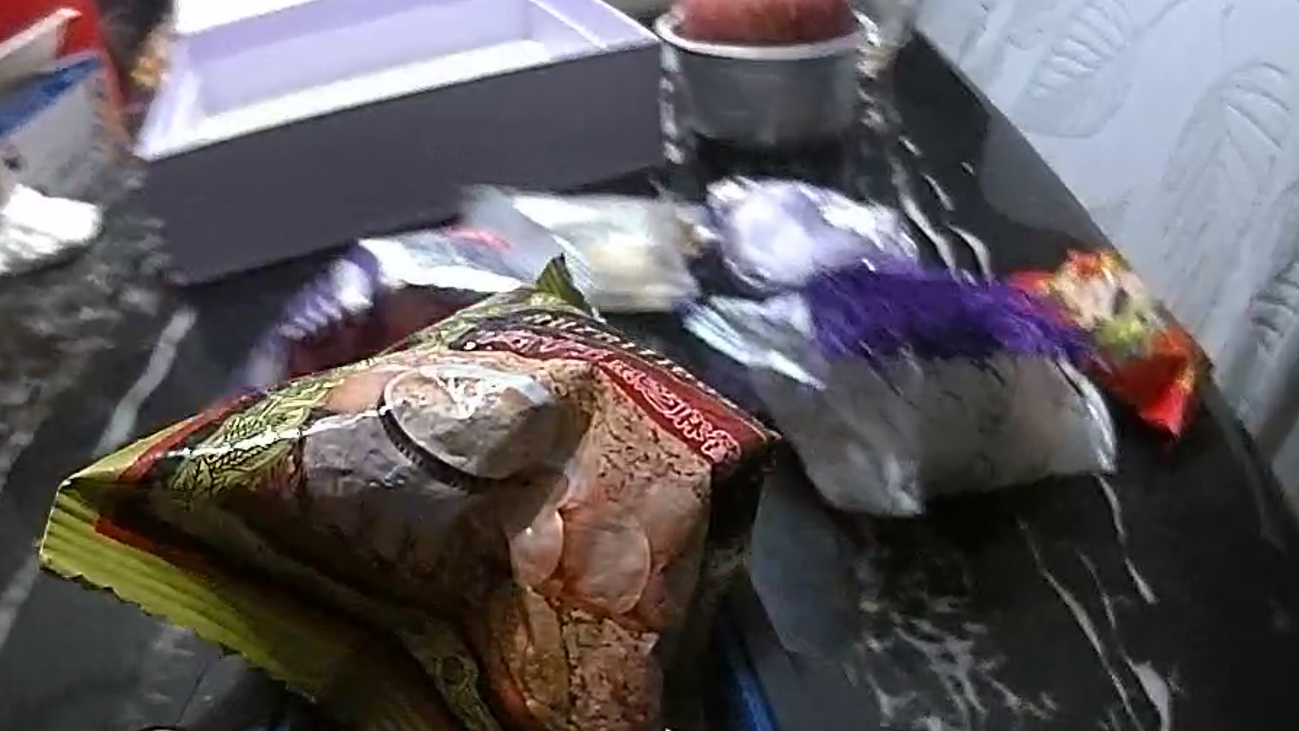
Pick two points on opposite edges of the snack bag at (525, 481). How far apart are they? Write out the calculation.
True span ≈ 5.3 cm
Opposite edges: (342, 726), (630, 343)
Apparent span = √((630 − 342)² + (726 − 343)²) = 479 px
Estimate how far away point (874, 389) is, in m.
0.182
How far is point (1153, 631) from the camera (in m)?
0.164
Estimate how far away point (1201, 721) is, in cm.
14.2
